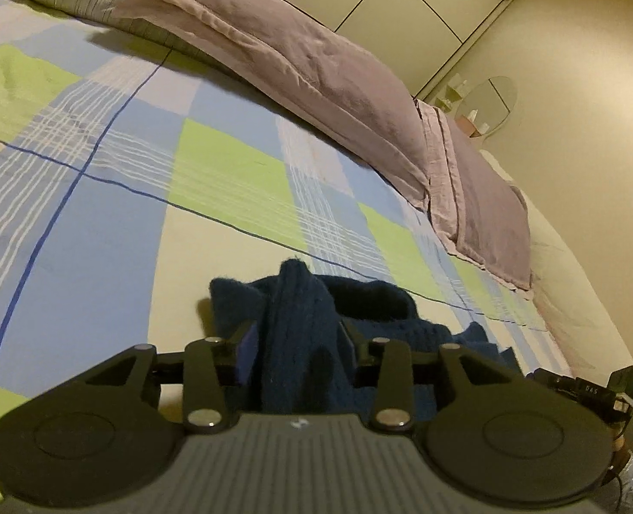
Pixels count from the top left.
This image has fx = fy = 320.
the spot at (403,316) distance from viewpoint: 10 inches
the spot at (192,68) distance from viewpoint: 17 inches
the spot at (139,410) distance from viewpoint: 2 inches
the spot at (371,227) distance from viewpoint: 19 inches
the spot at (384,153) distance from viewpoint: 25 inches
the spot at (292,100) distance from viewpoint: 20 inches
